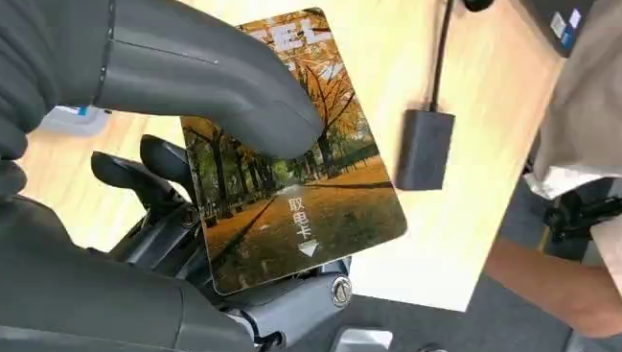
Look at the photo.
Find the distance between the spot at pixel (x=93, y=187) and the spot at pixel (x=49, y=160).
Options: 0.5 inches | 1.0 inches | 4.4 inches | 2.0 inches
Answer: 1.0 inches
is the spot at pixel (x=49, y=160) behind the spot at pixel (x=430, y=118) depth-wise
Options: No | Yes
Answer: No
How much distance lies between the spot at pixel (x=324, y=253) and the spot at pixel (x=200, y=135), point to point?
Options: 2.1 inches | 5.3 inches | 8.6 inches | 3.3 inches
Answer: 2.1 inches
in the picture how much farther away the spot at pixel (x=392, y=0) is than the spot at pixel (x=324, y=253)
Options: 14.9 inches | 7.9 inches
Answer: 7.9 inches
Where along the depth axis is the spot at pixel (x=347, y=35), counting from the camera?
Options: 22.7 inches | 11.8 inches
Answer: 11.8 inches
